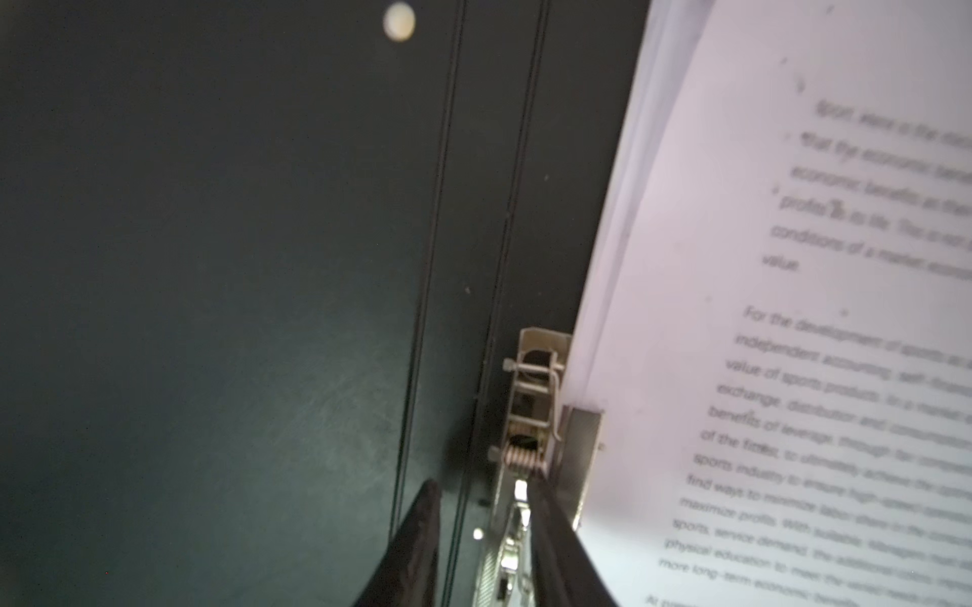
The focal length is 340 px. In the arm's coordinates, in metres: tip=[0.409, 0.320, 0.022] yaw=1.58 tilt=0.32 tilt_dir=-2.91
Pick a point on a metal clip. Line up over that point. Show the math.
Metal clip: pixel (530, 400)
Going straight down, the gripper lands at: (480, 479)
Offset right in the picture ≈ 0.014 m
Offset up in the picture ≈ 0.024 m
Picture right, in the arm's axes = (cos(yaw), sin(yaw)) = (cos(1.58), sin(1.58)) = (-0.009, 1.000)
Picture up, in the arm's axes = (-sin(yaw), cos(yaw)) = (-1.000, -0.009)
Move = offset right × picture right + offset up × picture up = 0.014 × (-0.009, 1.000) + 0.024 × (-1.000, -0.009) = (-0.024, 0.014) m
New position = tip + move = (0.409, 0.320) + (-0.024, 0.014) = (0.385, 0.334) m
Length of the move = √((-0.024)² + 0.014²) = 0.028 m
Lined up before the move (within 0.02 m)? 0.028 ≥ 0.02, so no
